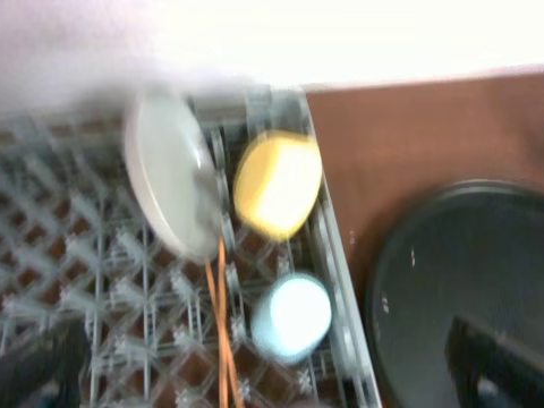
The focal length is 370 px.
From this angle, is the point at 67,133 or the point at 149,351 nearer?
the point at 149,351

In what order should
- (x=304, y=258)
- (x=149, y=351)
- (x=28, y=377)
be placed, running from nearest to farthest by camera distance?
(x=28, y=377) → (x=149, y=351) → (x=304, y=258)

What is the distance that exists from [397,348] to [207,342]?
0.690 feet

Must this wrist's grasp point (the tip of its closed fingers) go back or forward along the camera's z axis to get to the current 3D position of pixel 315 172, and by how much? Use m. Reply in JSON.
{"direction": "forward", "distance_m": 0.274}

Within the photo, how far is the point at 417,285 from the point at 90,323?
0.379 meters

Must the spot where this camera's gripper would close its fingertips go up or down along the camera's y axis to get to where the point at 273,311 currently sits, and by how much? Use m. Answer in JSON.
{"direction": "down", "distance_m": 0.060}

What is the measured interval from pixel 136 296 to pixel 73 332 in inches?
13.70

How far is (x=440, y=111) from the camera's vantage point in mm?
567

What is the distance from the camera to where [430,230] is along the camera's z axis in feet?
1.553

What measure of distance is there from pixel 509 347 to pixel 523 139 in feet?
1.934

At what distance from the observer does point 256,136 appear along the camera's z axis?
512mm

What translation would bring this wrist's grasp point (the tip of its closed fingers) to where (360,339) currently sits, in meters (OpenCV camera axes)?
(0.079, 0.085, 0.227)

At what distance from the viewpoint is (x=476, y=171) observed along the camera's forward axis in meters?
0.520

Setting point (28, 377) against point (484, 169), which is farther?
point (484, 169)

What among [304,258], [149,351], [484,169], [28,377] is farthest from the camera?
[484,169]

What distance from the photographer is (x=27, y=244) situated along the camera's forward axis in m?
0.439

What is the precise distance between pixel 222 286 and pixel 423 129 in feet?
1.239

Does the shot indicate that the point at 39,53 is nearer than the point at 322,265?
No

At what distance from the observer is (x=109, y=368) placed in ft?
1.259

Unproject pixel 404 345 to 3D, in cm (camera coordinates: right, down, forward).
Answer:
(14.8, 15.8, 41.1)

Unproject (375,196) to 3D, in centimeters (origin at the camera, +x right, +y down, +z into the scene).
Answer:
(14.0, -1.0, 49.9)

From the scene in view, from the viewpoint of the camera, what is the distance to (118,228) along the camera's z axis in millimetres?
452

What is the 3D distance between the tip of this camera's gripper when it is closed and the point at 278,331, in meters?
0.237

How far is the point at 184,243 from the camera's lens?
35.7 cm

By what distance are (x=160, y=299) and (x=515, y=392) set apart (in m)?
0.395

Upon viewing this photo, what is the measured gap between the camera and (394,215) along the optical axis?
0.487 meters

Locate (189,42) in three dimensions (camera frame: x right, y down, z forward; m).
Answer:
(-0.108, -0.212, 0.482)
